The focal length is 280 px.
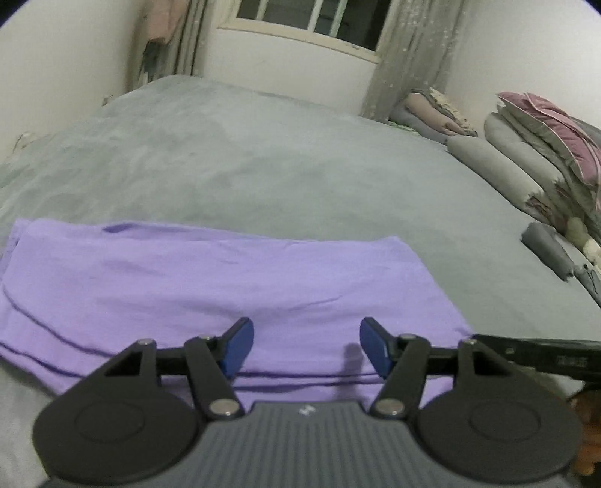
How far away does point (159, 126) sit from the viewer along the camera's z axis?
16.77 inches

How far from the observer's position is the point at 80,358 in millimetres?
107

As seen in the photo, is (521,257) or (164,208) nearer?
(164,208)

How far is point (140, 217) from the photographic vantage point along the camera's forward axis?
0.215 meters

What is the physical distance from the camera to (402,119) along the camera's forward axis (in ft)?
6.422

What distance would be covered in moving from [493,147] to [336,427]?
1.365 m

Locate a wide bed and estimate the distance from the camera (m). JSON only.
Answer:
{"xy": [262, 157], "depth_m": 0.396}

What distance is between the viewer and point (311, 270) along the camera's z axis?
21.2 cm

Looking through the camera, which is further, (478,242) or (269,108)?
(269,108)

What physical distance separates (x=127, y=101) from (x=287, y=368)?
2.626 feet

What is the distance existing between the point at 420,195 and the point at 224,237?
384 mm

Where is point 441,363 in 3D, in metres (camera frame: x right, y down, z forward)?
(0.049, 0.038, 0.087)

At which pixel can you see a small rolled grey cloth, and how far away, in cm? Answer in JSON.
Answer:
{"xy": [546, 249], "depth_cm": 45.9}

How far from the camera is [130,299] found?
146 millimetres

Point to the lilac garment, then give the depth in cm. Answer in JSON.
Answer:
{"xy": [210, 286], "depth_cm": 17.4}

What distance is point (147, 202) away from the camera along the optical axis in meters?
0.235

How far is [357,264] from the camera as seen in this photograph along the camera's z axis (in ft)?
0.766

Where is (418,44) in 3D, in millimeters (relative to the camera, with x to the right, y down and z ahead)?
(938, -1804, 1699)

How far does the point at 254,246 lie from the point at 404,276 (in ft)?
0.437

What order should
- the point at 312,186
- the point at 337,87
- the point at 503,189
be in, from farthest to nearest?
the point at 337,87, the point at 503,189, the point at 312,186
